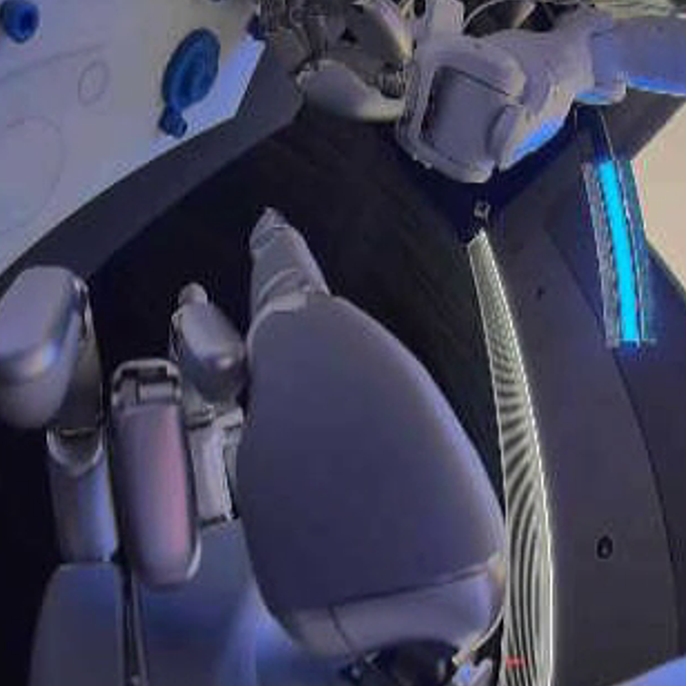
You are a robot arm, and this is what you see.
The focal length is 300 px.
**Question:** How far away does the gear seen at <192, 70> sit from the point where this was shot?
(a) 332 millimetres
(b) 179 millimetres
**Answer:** (b)

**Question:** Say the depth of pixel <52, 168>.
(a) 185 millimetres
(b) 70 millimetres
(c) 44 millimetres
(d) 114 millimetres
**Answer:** (d)

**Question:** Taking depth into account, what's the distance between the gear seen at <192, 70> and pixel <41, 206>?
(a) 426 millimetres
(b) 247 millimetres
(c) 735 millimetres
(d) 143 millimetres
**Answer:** (d)

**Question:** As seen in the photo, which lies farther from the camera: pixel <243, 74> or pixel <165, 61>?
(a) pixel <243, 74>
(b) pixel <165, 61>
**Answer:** (a)

